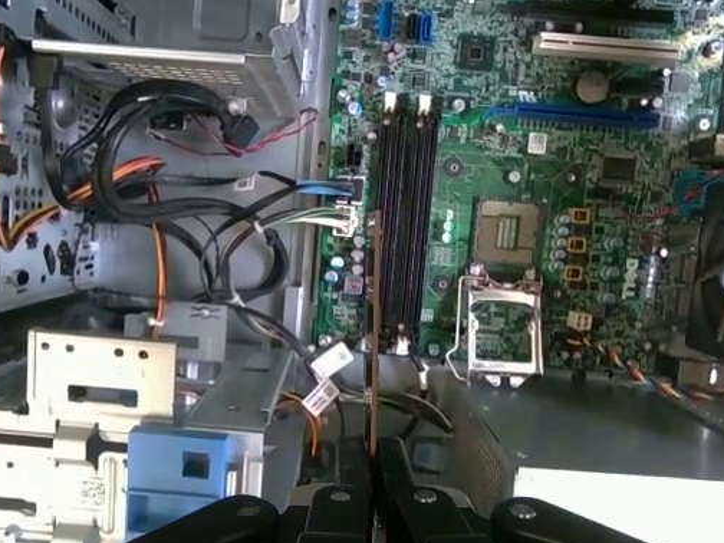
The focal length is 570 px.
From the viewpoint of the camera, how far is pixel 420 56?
355mm

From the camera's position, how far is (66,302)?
312 mm

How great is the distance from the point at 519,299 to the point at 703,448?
5.07 inches

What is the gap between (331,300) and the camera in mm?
369

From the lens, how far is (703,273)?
1.073 ft

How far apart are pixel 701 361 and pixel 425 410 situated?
0.539ft

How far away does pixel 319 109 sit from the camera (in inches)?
14.48

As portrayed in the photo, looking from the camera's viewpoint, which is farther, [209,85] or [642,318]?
[642,318]

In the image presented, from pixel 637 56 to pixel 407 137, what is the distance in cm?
14.6

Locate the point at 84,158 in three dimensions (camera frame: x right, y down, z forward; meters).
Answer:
(-0.154, -0.062, 0.305)

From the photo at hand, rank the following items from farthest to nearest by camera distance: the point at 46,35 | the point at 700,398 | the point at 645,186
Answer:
the point at 645,186 > the point at 700,398 > the point at 46,35

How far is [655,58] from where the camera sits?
1.154 feet

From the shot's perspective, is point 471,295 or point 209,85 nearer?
point 209,85

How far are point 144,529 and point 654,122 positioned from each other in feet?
1.193

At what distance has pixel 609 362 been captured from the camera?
38.3cm

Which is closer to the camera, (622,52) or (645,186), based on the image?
(622,52)

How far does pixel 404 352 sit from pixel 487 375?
0.174 feet

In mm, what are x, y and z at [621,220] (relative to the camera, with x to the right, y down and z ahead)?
(167, -33, 375)

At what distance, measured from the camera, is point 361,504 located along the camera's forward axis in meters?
0.112

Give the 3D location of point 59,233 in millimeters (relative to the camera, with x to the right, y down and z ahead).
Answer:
(-175, -22, 318)

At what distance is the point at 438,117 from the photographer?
1.151 feet

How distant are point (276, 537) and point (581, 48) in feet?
1.114

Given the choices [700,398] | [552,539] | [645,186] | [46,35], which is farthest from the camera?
[645,186]
